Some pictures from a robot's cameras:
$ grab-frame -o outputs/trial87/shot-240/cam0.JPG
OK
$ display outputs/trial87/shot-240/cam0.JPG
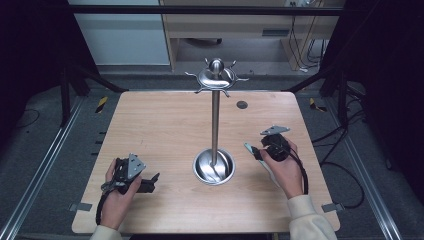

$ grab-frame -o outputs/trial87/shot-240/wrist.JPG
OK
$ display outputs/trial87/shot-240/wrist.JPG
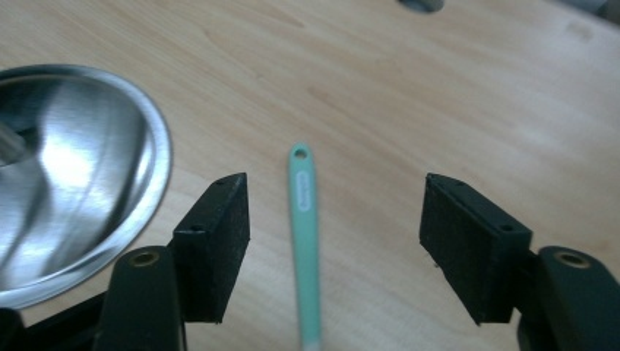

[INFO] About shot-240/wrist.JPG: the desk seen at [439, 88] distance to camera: 24 cm
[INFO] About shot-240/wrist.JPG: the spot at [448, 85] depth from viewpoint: 24 cm
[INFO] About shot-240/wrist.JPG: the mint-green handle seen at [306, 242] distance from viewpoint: 17 cm
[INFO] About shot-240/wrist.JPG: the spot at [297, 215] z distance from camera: 18 cm
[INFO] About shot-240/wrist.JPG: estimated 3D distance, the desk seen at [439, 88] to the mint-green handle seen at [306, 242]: 16 cm
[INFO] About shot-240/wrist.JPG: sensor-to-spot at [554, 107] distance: 25 cm
